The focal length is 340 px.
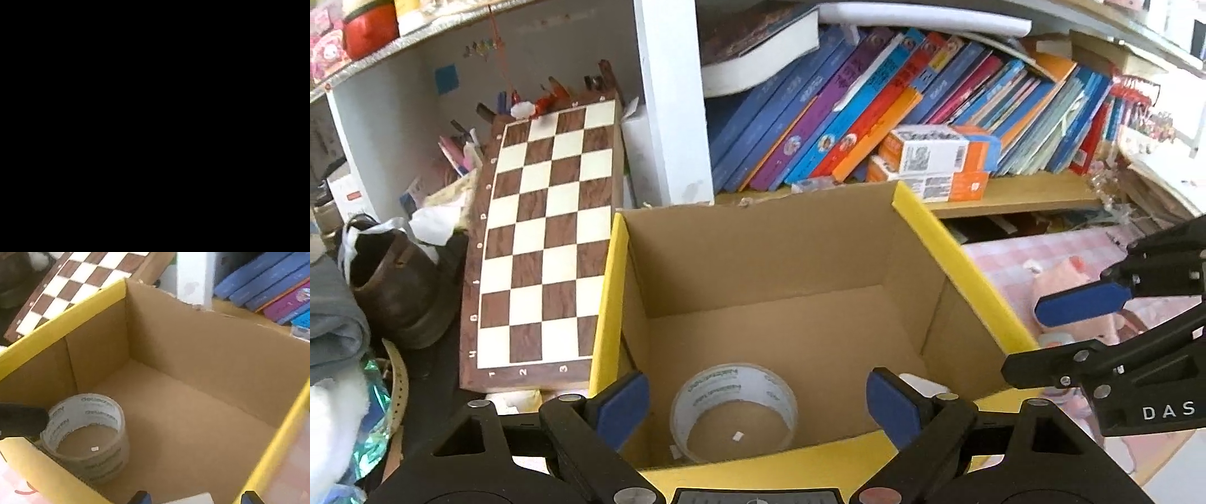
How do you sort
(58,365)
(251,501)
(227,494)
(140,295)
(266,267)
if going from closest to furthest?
(251,501), (227,494), (58,365), (140,295), (266,267)

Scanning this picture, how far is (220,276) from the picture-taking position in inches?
18.46

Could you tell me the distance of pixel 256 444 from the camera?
0.341 meters

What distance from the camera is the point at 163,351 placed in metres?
0.402

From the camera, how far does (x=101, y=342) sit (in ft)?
1.282

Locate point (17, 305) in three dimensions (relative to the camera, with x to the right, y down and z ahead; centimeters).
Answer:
(-21.0, -11.3, 48.1)

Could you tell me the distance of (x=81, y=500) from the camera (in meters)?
0.208

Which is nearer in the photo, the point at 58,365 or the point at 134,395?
the point at 58,365

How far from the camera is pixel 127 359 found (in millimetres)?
446

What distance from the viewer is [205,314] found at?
33.3 centimetres

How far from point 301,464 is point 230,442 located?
3.10 inches

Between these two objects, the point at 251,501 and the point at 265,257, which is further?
the point at 265,257

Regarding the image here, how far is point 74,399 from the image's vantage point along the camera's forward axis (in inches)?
13.33

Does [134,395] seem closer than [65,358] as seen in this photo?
No

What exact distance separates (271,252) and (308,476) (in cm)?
27.5

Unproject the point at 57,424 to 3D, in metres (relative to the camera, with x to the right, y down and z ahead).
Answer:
(-0.101, 0.046, 0.337)

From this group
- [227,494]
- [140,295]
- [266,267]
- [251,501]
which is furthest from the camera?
[266,267]

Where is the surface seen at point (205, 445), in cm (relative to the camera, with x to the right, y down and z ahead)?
(5.2, 7.0, 34.4)

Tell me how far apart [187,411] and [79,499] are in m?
0.195

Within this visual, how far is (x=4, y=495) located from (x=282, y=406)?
0.988ft

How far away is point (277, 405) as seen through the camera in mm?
334

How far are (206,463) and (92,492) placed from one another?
0.181 meters

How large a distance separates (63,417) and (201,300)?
0.204 meters
